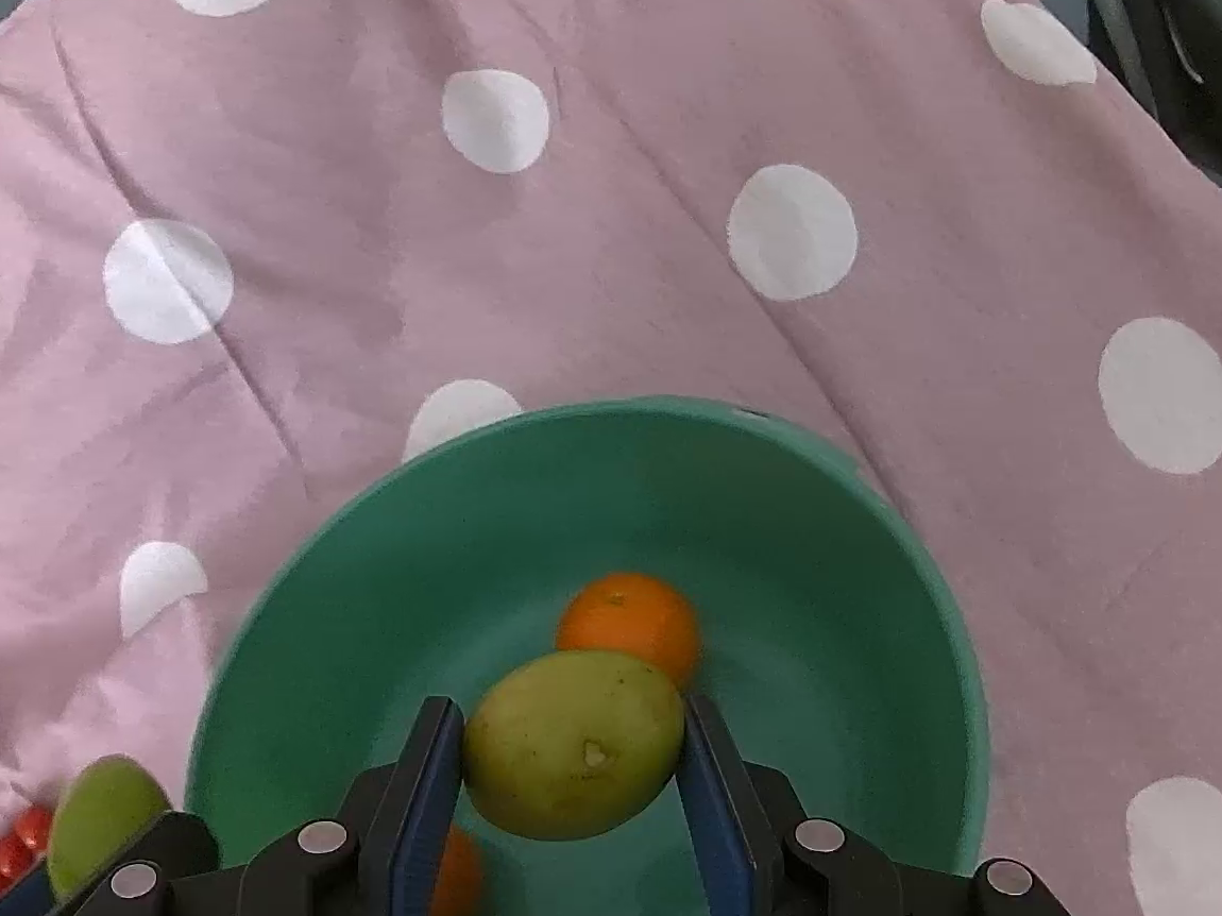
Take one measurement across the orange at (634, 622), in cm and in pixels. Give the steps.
Real size ~ 4.1 cm
Endpoints: (571, 602), (700, 643)
Size in the image = sqrt((700 - 571)**2 + (643 - 602)**2) = 135 px
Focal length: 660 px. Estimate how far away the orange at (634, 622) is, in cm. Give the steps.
Distance from the camera = focal length * real size / size in the image = 660 * 4.1 / 135 = 20.0 cm
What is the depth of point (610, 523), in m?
0.220
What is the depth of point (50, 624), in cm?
31.3
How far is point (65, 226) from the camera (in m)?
0.219
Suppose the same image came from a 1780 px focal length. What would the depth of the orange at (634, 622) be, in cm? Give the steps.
Distance from the camera = focal length * real size / size in the image = 1780 * 4.1 / 135 = 54.1 cm
